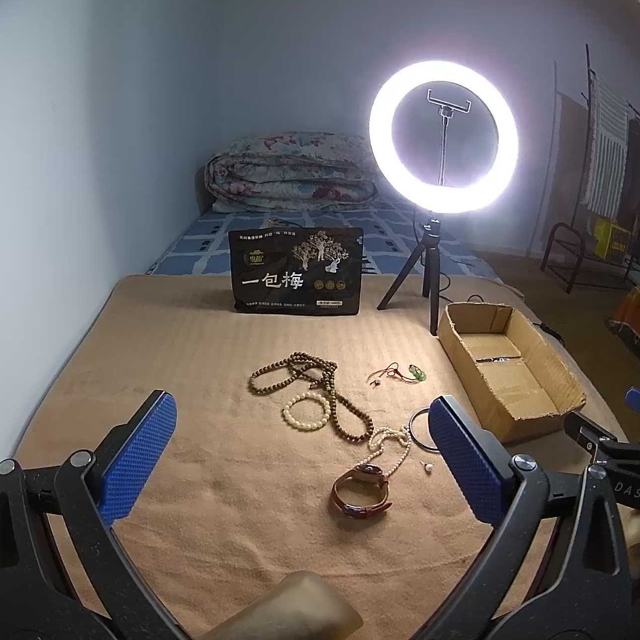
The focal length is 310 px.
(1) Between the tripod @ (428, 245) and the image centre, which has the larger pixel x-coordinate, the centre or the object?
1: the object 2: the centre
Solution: 1
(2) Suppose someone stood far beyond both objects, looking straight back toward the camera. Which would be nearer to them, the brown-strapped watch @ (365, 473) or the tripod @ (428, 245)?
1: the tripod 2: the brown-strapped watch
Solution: 1
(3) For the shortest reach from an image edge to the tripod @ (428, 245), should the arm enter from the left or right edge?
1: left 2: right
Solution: 2
